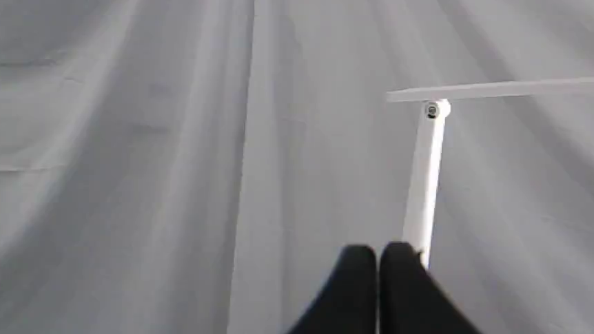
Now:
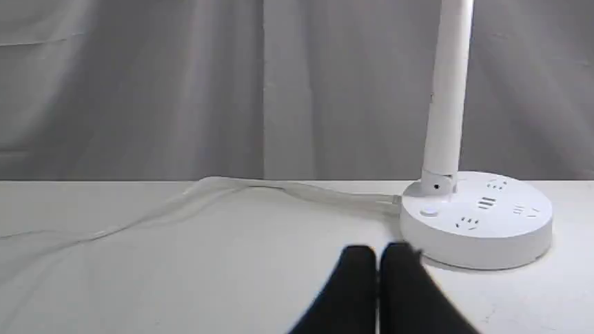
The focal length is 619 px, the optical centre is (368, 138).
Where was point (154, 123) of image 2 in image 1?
[124, 256]
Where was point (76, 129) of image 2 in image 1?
[45, 258]
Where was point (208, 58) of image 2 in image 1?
[186, 195]
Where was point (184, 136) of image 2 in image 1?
[153, 270]
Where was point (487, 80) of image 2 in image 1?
[454, 230]
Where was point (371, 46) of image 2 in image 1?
[345, 192]
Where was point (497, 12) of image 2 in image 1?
[465, 167]
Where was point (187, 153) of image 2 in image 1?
[153, 288]
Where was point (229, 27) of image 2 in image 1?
[209, 166]
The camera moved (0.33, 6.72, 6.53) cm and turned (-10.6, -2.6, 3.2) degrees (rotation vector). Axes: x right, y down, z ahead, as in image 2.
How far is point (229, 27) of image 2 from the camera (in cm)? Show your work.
In image 1: (209, 166)
Lens distortion: small
Corrected for the turn = (209, 166) rotated by (10.6, 2.6, -3.2) degrees = (236, 59)
Disparity in y = 59 - 27 = 32 px
Pixels from centre = 59 - 138 = -79 px
Depth = (focal length * move down - pixels from centre * move ahead) / disparity = (619 * 6.72 - (-79) * 6.53) / 32 = (4159.68 - (-515.87)) / 32 = 4675.55 / 32 = 146.1 cm
